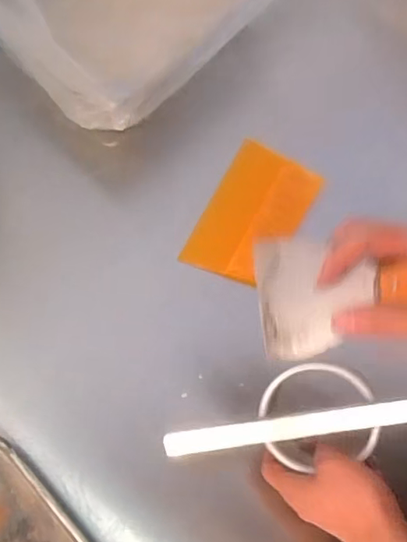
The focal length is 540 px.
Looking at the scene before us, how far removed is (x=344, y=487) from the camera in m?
0.443

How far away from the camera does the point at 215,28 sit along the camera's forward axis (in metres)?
0.703

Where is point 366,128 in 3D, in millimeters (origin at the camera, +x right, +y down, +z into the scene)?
(242, -206, 900)

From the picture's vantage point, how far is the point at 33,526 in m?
0.517

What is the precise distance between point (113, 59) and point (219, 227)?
0.735ft

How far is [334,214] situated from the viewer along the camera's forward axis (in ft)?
2.934

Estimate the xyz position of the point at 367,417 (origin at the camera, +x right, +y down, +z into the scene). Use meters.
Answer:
(0.138, 0.128, 0.462)

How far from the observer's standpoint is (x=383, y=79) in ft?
3.037

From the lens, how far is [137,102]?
25.30 inches

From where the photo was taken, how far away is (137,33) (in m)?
0.686

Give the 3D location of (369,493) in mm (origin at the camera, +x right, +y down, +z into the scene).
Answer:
(135, 185, 434)

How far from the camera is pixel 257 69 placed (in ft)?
2.766

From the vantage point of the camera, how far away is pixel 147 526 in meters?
0.598
